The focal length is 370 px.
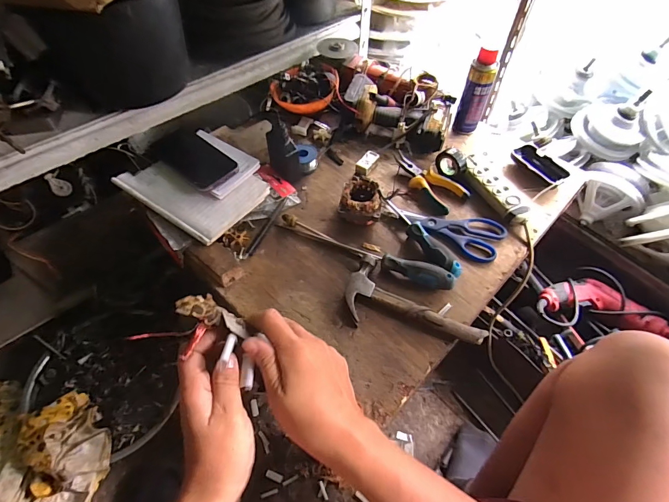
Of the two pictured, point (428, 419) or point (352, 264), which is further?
point (428, 419)

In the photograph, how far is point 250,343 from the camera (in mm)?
315

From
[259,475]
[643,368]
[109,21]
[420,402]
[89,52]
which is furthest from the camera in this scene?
[420,402]

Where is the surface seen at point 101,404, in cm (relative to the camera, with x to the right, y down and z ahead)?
(-43.6, 28.8, 69.2)

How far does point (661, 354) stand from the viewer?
393mm

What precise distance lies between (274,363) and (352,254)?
32.3cm

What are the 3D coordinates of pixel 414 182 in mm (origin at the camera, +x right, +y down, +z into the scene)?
(148, -126, 682)

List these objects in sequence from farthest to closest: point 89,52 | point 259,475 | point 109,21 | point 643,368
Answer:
point 259,475 > point 89,52 > point 109,21 > point 643,368

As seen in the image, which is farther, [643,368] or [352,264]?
[352,264]

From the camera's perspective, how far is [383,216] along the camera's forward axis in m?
0.658

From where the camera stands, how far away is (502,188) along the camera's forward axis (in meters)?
0.651

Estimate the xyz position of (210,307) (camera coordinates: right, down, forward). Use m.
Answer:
(-0.108, 0.049, 0.322)

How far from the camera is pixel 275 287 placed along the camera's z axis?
22.72 inches

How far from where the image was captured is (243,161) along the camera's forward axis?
63.2 cm

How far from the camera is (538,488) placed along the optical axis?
1.347 ft

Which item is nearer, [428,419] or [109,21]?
[109,21]

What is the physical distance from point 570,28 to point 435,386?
2.812ft

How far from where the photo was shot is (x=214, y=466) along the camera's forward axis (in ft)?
0.892

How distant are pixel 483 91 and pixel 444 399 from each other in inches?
24.80

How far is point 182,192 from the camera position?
607 millimetres

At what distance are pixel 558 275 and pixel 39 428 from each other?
3.408ft

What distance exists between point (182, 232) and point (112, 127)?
277mm

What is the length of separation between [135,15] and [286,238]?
0.396m
